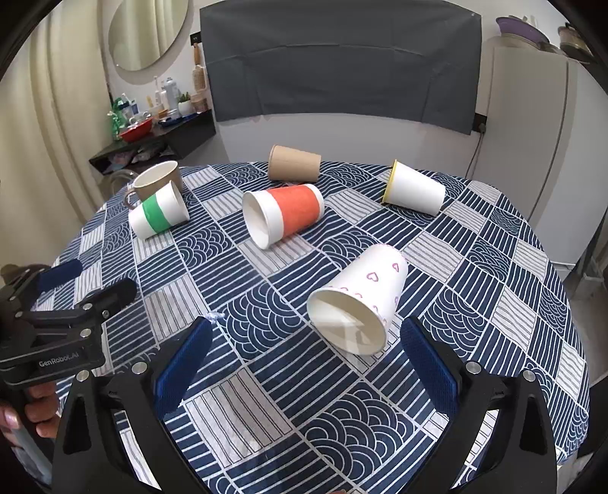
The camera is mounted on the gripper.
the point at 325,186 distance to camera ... 40 centimeters.
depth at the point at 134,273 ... 28 centimeters.
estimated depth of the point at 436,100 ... 69 centimeters.
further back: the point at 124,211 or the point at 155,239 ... The point at 124,211.
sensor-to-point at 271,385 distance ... 18 centimeters.
